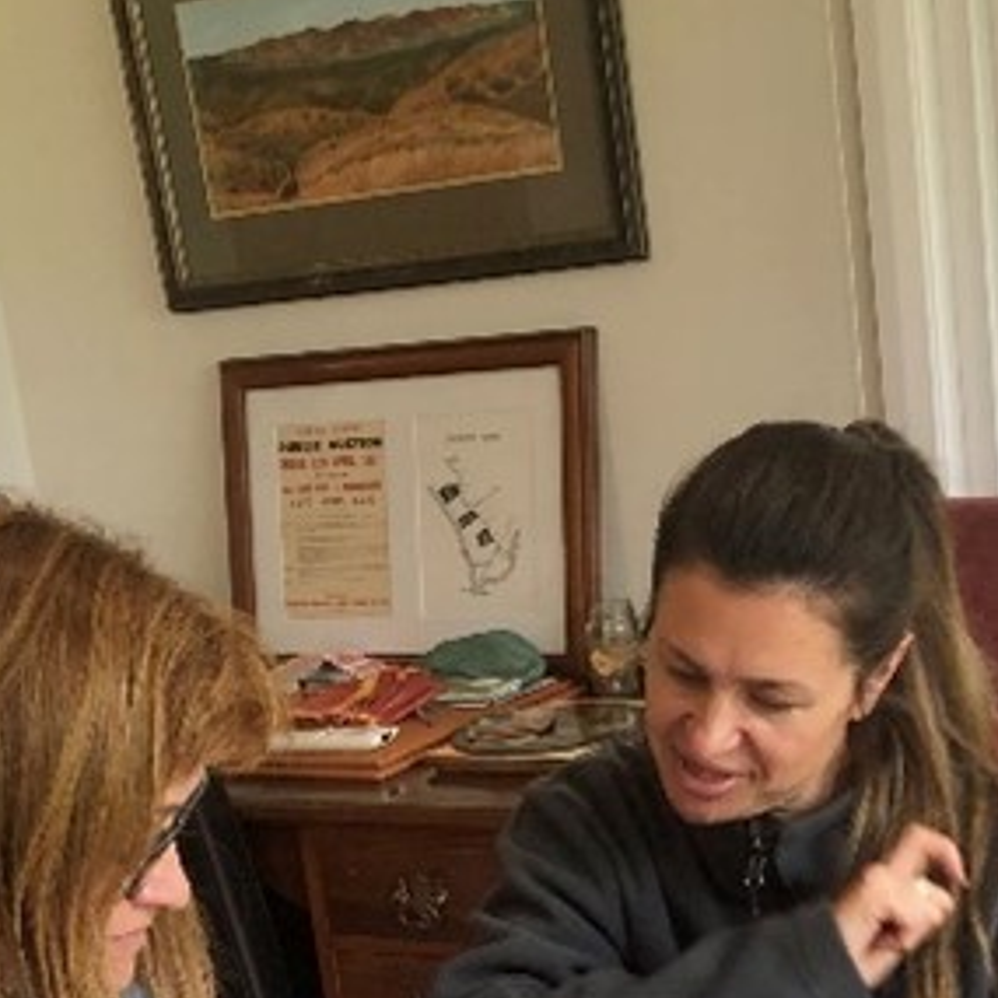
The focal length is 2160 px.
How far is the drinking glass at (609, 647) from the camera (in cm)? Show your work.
Edges: (613, 597), (612, 697)
Actual size: about 12.1 cm
Apparent size = sqrt((613 - 612)^2 + (697 - 597)^2) = 100 px
Depth = focal length * actual size / apparent size = 2160 * 12.1 / 100 = 261.4 cm
